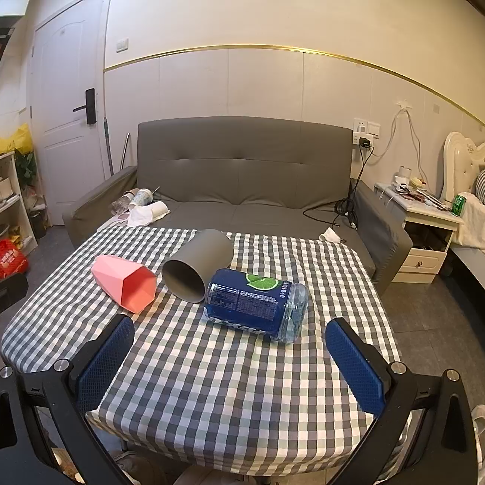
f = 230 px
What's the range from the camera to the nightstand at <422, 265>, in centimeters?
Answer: Somewhere near 97.4 centimeters.
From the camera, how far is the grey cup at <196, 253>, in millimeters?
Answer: It's 300 millimeters away.
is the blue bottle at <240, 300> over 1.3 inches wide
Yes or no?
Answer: Yes
